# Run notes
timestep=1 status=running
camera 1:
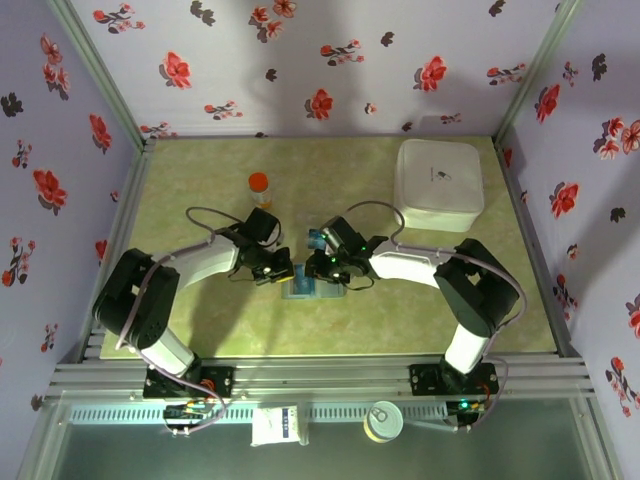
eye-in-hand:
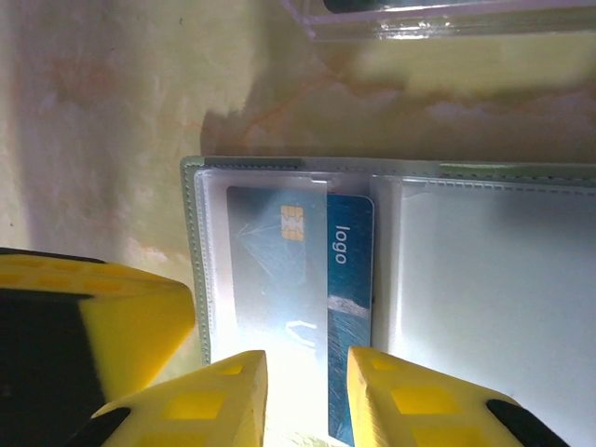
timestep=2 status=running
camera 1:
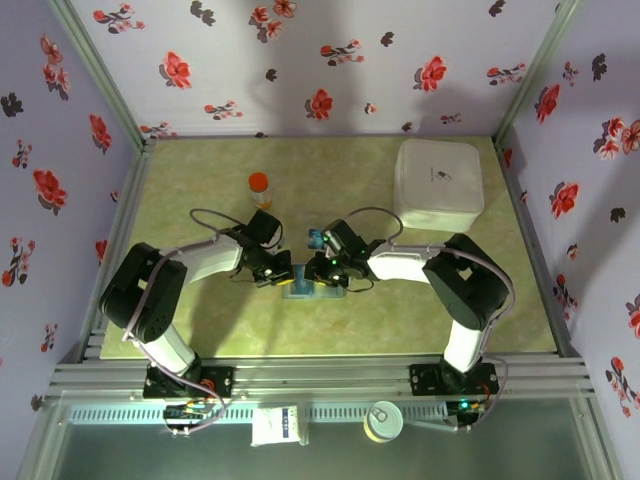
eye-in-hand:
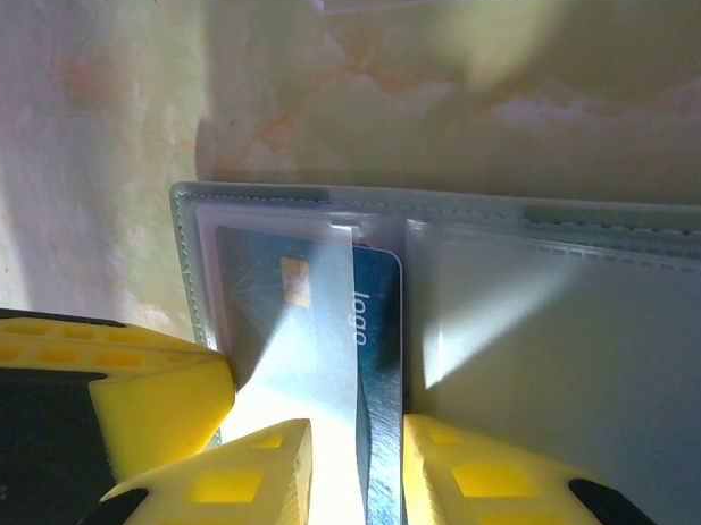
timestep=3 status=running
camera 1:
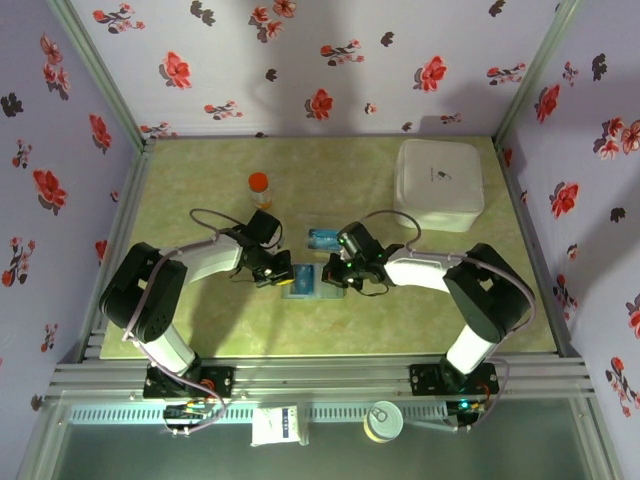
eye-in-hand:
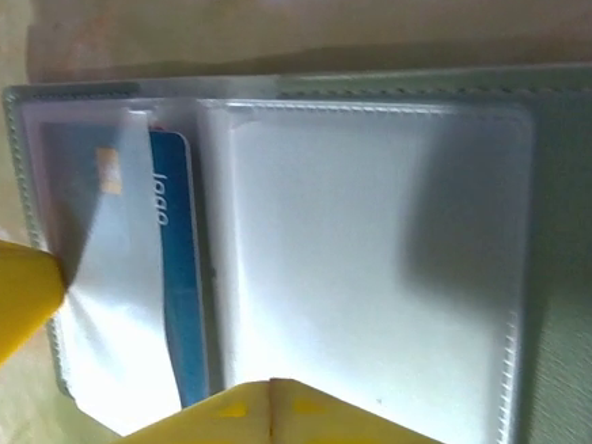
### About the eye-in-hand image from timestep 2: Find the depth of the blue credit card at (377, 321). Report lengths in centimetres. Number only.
9.1

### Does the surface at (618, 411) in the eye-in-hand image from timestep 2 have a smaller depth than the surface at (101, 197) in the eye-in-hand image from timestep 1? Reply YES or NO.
YES

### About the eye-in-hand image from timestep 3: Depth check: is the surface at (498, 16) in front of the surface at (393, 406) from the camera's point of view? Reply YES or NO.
YES

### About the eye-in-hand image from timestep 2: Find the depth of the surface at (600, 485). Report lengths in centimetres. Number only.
6.2

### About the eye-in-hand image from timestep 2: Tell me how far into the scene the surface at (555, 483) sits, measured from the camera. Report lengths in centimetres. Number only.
6.2

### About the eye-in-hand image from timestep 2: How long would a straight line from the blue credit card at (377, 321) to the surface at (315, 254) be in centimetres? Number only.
2.1

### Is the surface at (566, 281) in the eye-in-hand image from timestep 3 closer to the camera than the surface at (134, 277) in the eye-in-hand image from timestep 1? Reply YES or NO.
YES

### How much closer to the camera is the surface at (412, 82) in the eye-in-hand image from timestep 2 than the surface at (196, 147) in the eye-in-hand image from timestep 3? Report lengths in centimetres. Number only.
3.0

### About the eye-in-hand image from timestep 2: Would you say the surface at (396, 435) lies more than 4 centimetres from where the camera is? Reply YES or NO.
YES

